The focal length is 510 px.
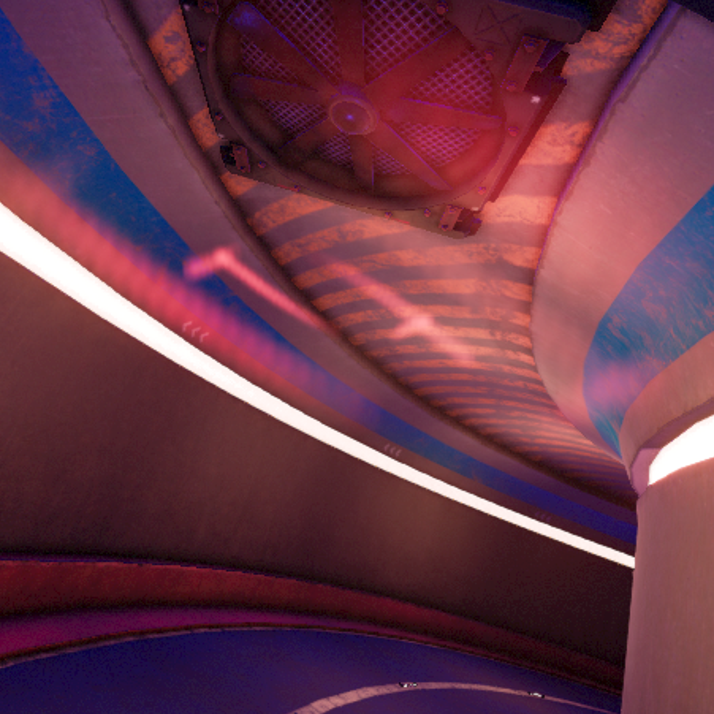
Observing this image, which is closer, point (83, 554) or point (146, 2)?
point (146, 2)

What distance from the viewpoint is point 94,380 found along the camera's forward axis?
14339 mm

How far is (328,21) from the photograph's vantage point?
23.3 ft

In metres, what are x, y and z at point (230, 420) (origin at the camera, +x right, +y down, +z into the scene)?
(-5.25, 2.50, 20.92)

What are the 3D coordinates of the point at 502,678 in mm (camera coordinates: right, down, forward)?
(7190, 15936, 28115)

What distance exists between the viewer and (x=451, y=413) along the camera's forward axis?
29469 millimetres

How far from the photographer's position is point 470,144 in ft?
29.2

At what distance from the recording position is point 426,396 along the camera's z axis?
27.6 meters

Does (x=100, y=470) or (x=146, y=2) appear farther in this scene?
(x=100, y=470)

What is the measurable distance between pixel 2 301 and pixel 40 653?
8084mm

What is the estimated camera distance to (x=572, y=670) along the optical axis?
3688 centimetres

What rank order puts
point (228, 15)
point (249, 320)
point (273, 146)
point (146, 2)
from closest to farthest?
1. point (228, 15)
2. point (146, 2)
3. point (273, 146)
4. point (249, 320)

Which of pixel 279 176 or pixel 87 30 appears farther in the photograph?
pixel 279 176

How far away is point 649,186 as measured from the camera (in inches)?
294

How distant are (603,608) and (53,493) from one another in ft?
126

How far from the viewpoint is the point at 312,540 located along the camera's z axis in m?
26.6

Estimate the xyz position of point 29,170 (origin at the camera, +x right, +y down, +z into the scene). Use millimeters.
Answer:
(-6870, -3912, 9810)

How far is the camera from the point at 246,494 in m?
22.5

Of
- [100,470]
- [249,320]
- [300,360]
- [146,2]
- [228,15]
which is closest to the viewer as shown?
[228,15]

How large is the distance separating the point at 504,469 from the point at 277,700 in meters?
23.2

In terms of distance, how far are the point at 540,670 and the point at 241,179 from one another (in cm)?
3479

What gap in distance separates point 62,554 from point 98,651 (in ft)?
9.68

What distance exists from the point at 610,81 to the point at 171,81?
25.8 ft
